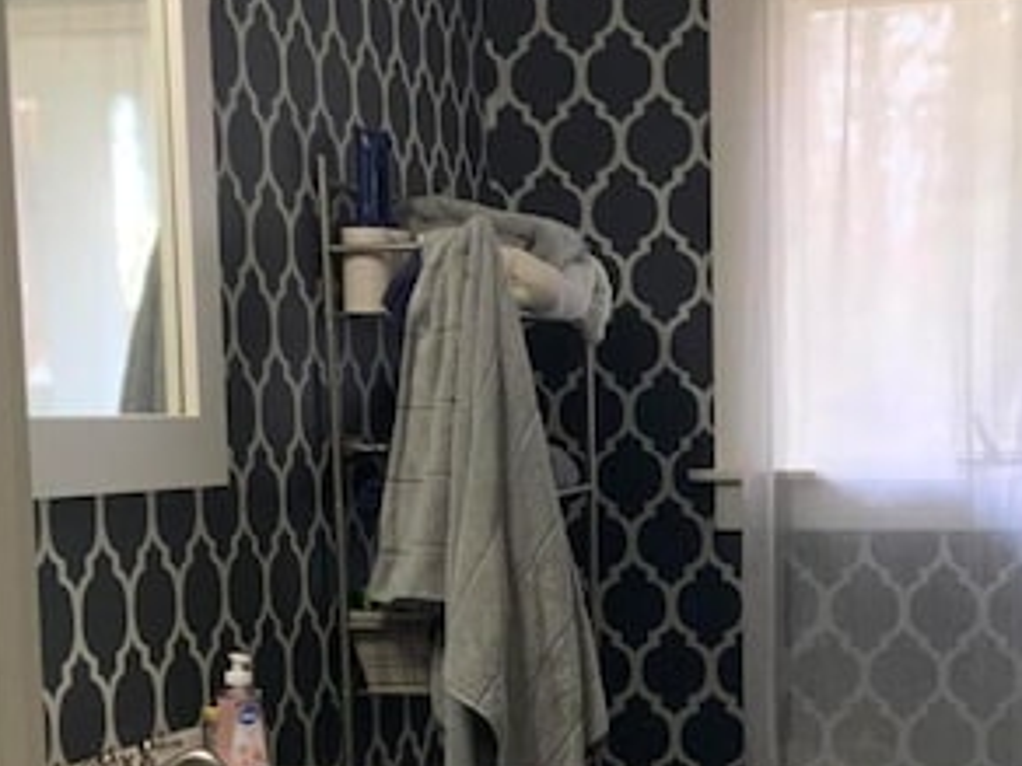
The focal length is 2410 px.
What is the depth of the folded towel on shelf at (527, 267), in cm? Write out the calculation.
Edge pixels: (410, 222), (614, 298)
Actual size ≈ 34.2 cm
Size in pixels = sqrt((614 - 410)^2 + (298 - 222)^2) = 218 px
Depth = focal length * actual size / size in pixels = 2410 * 34.2 / 218 = 378.1 cm
